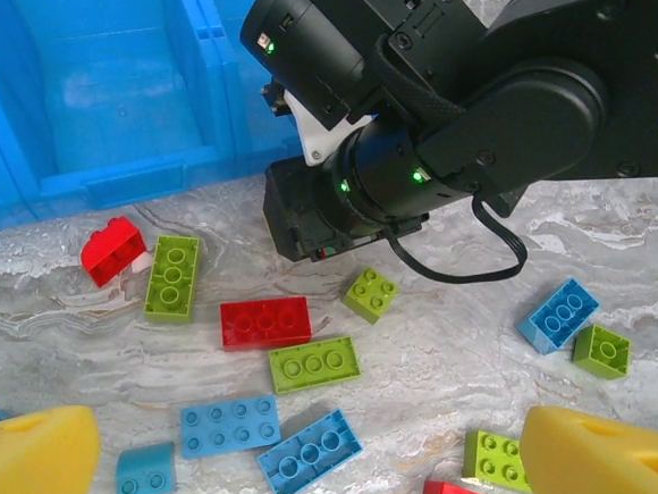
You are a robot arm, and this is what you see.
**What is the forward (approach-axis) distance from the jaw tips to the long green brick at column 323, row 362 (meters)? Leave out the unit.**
0.194

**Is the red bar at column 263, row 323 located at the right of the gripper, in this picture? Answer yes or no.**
No

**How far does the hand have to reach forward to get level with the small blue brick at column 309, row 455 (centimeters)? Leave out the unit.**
14.1

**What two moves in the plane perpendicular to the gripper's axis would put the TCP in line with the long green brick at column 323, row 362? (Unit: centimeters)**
right: 1.2 and down: 13.3

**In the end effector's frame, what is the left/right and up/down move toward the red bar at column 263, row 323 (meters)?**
left: 0.032 and down: 0.106

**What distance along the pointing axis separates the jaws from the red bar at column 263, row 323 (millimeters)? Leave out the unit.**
205

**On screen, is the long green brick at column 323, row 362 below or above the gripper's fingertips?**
Above

